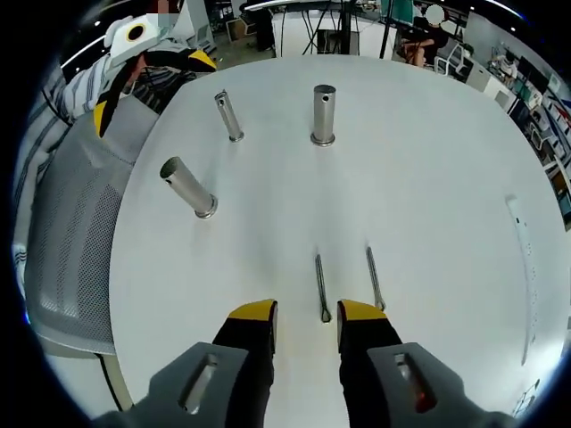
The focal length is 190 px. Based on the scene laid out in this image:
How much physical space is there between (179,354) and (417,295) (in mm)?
214

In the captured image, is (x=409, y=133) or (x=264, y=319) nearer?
(x=264, y=319)

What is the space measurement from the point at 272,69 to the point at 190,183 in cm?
32.2

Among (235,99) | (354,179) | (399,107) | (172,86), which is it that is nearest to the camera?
(354,179)

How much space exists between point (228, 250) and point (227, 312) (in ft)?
0.172

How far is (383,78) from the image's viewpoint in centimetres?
26.7

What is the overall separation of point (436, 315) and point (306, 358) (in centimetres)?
11.5

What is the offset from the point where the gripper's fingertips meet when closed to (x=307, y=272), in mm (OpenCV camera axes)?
(3, -21, 14)

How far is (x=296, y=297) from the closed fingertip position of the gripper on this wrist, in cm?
0.9

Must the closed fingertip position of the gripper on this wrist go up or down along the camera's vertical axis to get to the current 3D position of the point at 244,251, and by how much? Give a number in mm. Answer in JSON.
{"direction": "up", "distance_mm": 34}

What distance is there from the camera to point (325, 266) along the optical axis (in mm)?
141

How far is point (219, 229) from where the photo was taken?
6.23 inches

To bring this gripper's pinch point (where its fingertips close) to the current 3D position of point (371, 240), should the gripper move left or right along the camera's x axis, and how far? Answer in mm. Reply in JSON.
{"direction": "right", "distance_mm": 57}

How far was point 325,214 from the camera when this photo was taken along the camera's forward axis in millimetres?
158

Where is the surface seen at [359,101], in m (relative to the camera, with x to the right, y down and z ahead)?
(0.090, -0.171, 0.228)

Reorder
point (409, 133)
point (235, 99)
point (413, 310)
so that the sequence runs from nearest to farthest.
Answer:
point (413, 310), point (409, 133), point (235, 99)

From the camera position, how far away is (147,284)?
0.138 m

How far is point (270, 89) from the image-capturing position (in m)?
0.253

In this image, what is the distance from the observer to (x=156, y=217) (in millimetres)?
169

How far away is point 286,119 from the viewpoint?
8.40 inches

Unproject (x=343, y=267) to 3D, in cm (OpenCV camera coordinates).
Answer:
(3.6, 3.8, 13.9)

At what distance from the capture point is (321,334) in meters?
0.119

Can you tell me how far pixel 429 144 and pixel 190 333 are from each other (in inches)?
13.23

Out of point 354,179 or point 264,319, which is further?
point 354,179

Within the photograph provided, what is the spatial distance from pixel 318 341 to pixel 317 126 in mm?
190

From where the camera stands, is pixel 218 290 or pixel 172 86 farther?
pixel 172 86

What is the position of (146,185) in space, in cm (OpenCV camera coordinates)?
(-20.3, -4.5, 19.1)
